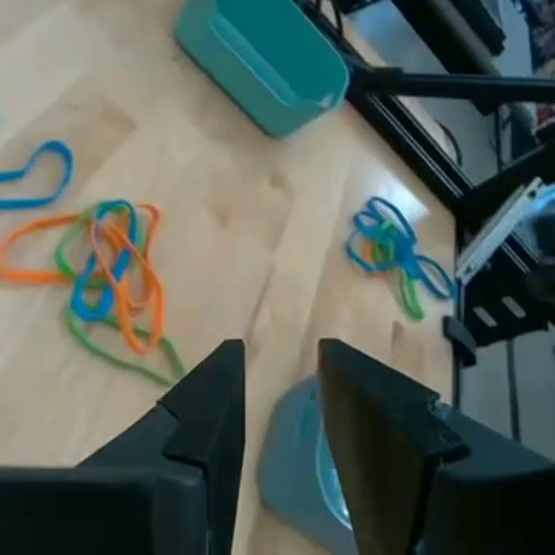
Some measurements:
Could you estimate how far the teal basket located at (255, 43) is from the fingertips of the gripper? 0.447 m
